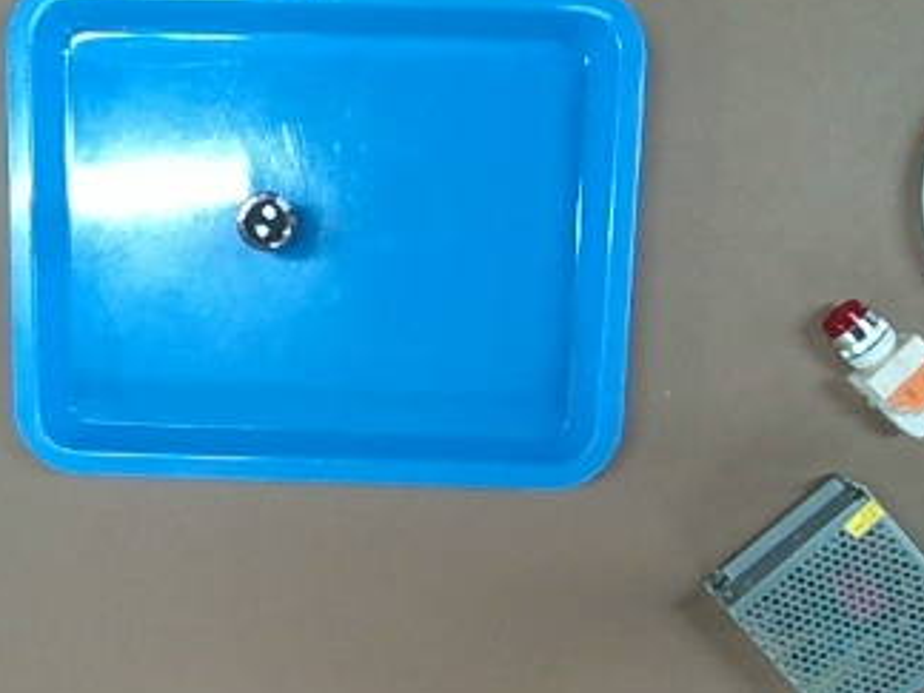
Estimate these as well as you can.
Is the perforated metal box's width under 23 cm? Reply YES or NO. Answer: YES
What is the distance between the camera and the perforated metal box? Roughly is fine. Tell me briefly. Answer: Roughly 61 cm.
